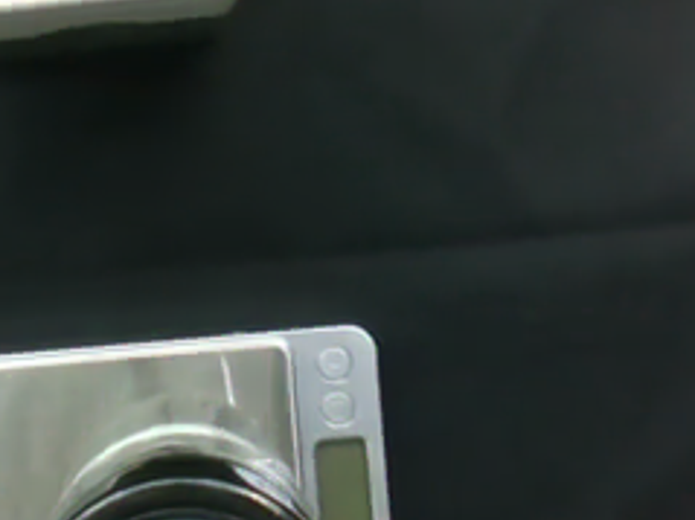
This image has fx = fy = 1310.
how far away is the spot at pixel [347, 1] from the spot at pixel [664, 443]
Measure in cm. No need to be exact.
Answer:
roughly 16 cm
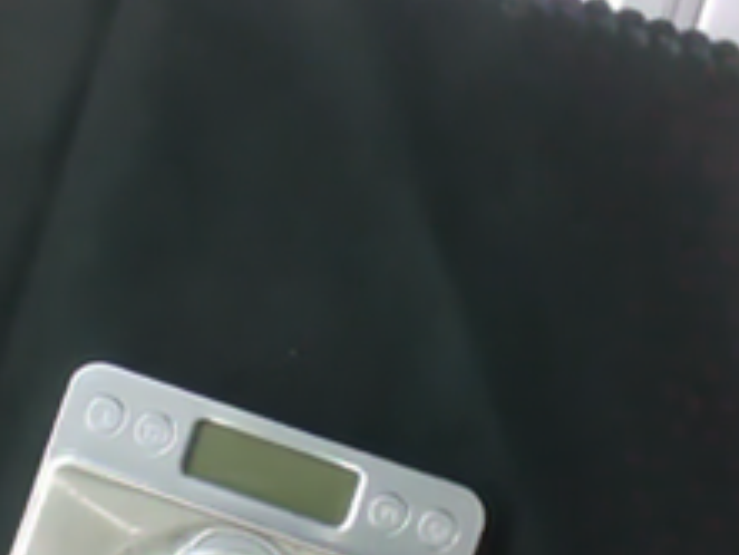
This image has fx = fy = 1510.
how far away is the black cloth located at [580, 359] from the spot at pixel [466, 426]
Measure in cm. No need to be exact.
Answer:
roughly 3 cm
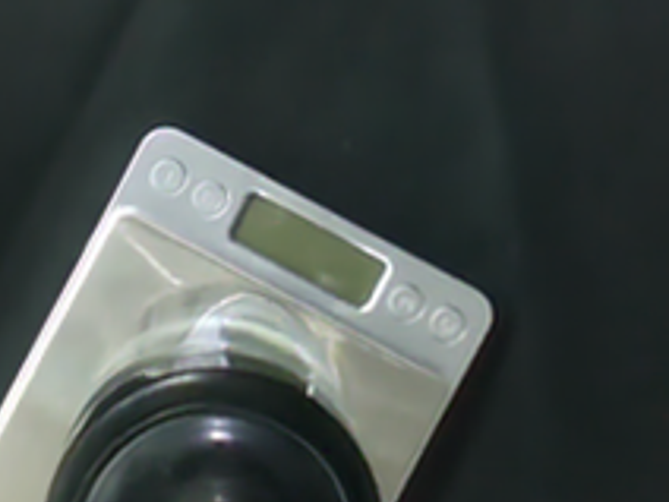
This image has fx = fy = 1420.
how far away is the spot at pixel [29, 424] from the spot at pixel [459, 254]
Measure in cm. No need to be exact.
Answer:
roughly 13 cm
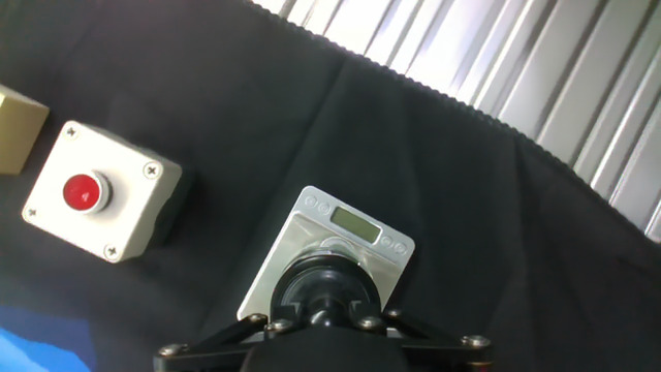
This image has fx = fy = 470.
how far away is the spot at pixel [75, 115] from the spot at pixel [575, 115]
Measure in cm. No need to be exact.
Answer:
roughly 43 cm
